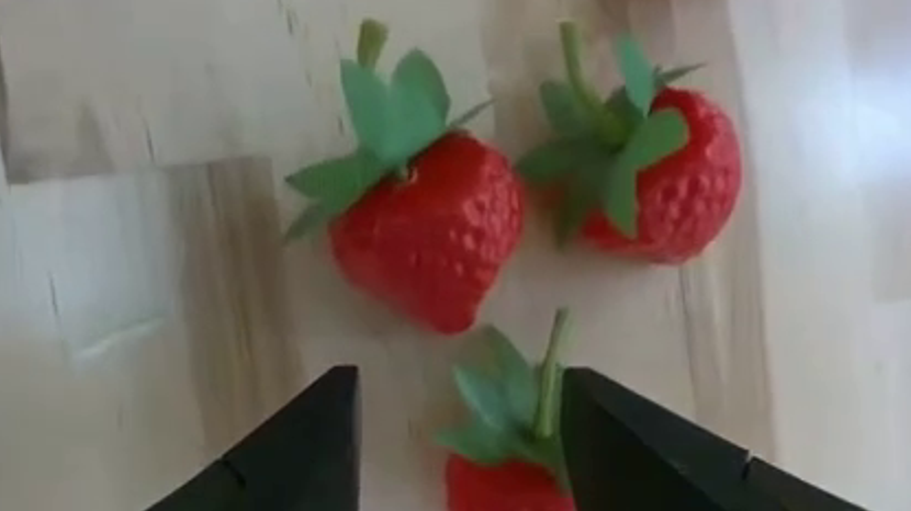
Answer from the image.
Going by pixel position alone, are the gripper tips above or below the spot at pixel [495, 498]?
In the shot, the gripper tips are above the spot at pixel [495, 498].

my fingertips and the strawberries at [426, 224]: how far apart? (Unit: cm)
The fingertips are 2.8 centimetres from the strawberries at [426, 224].

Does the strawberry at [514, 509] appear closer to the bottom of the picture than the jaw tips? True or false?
True.

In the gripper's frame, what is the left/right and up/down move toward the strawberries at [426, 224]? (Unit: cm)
The sideways and vertical offset from the gripper's axis to the strawberries at [426, 224] is 0.8 centimetres left and 2.5 centimetres up.

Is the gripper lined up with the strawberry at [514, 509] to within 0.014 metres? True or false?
False.

